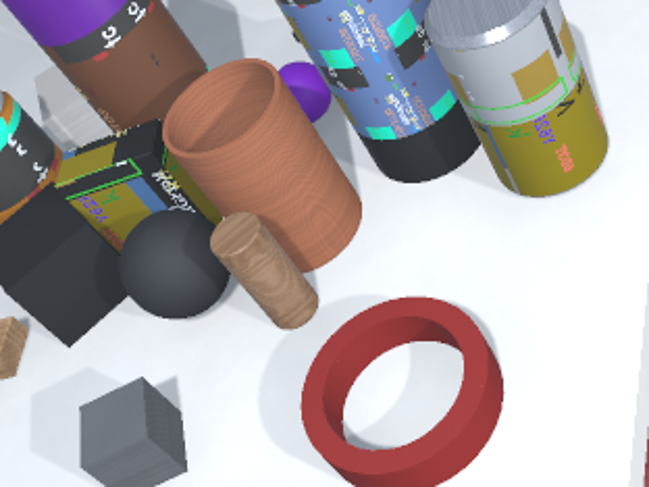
How far does the camera sit from the block located at (132, 440)? -> 0.542 m.
Can you measure the can located at (518, 73) to the block located at (132, 440)? -> 0.273 m.
How far away does the can located at (518, 73) sit from the point where this was shot? -> 0.500 m.
Determine whether point (479, 421) or point (288, 383) is closer to the camera. -> Point (479, 421).
From point (479, 421), how far is point (288, 383)? -> 0.129 m.
So how far away from us is point (94, 248) in this picture? -> 0.650 m.
Please determine how far apart point (26, 1) and point (94, 248) are. -> 0.156 m.
